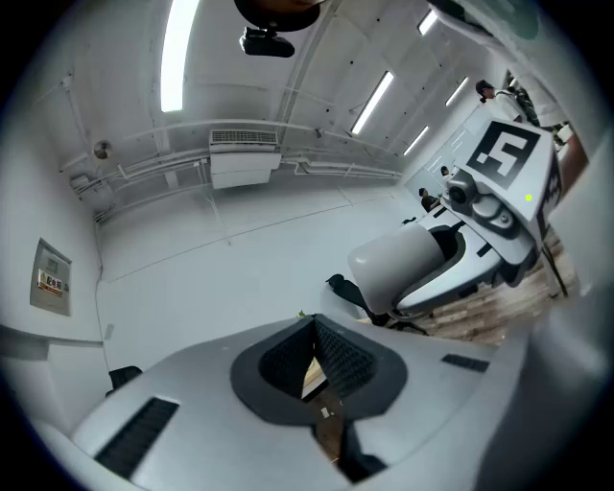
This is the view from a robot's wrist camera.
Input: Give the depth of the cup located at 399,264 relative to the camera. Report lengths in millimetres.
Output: 126mm.
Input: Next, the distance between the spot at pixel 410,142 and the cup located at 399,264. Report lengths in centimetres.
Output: 533.3cm.
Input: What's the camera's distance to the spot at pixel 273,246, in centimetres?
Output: 179.2cm.
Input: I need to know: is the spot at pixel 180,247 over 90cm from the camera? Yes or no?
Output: Yes.
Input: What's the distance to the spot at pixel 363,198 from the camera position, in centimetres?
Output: 320.2cm.
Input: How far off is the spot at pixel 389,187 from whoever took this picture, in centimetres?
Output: 440.6cm.
